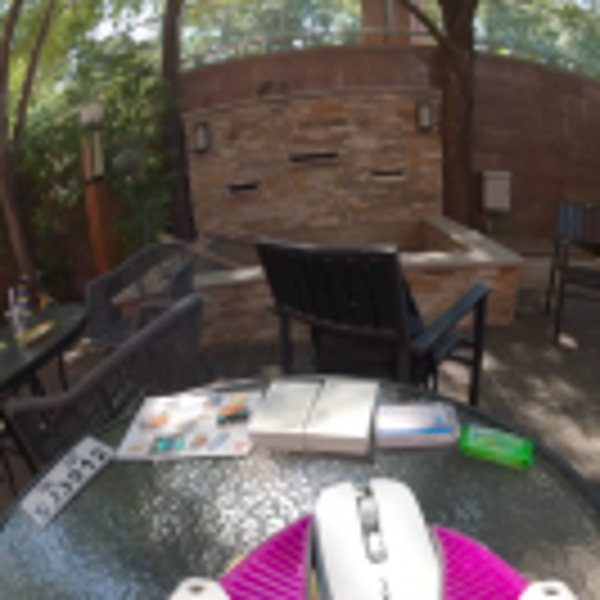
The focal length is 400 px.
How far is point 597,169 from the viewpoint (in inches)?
145.86

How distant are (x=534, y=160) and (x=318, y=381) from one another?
4.53 m

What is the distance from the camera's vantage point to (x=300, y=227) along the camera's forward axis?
4.09 m

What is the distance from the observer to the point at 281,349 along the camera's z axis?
1280 millimetres

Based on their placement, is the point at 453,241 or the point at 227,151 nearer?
the point at 453,241

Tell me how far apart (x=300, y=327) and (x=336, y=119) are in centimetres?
237.7

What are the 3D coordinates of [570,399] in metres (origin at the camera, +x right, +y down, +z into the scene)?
(1.269, 0.426, 1.504)

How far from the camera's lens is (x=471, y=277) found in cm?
225.4

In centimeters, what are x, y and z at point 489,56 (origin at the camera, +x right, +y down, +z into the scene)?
(188.5, -289.4, 341.2)

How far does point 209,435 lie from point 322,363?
710 millimetres

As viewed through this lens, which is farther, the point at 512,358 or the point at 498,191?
the point at 498,191

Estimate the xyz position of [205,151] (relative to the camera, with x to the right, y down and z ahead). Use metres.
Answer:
(-1.021, -1.569, 3.821)

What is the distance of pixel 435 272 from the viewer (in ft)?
7.39

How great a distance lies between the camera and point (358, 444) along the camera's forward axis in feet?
1.43

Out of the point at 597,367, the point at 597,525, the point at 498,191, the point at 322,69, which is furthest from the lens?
the point at 498,191

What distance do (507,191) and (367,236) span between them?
166.8 centimetres

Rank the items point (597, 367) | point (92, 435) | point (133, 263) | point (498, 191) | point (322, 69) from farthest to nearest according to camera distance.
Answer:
point (498, 191)
point (322, 69)
point (133, 263)
point (597, 367)
point (92, 435)

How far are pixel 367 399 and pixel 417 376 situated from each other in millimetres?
644

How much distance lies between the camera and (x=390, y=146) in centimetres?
375.7

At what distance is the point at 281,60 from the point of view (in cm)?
354.8

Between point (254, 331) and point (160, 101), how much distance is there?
2.35 meters

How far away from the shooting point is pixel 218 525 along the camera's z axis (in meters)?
0.36

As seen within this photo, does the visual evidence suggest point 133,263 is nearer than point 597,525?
No
